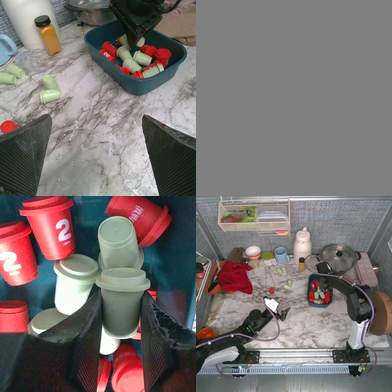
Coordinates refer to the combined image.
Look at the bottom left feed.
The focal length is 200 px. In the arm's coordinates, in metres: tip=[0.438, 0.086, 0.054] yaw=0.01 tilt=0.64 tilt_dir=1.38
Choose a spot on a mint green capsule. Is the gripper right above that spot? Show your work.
Mint green capsule: pixel (120, 300)
Going straight down, the gripper lands at: (117, 297)
Error right in the picture ≈ 0.000 m
Error up in the picture ≈ 0.007 m
Picture right, in the arm's axes = (cos(yaw), sin(yaw)) = (cos(0.01), sin(0.01)) = (1.000, 0.010)
Picture up, in the arm's axes = (-sin(yaw), cos(yaw)) = (-0.010, 1.000)
Move = error right × picture right + error up × picture up = 0.000 × (1.000, 0.010) + 0.007 × (-0.010, 1.000) = (0.000, 0.007) m
Goal = tip + move = (0.438, 0.086) + (0.000, 0.007) = (0.438, 0.093) m
Distance to move = √(0.000² + 0.007²) = 0.007 m
Lined up (within 0.02 m)? 0.007 < 0.02, so yes
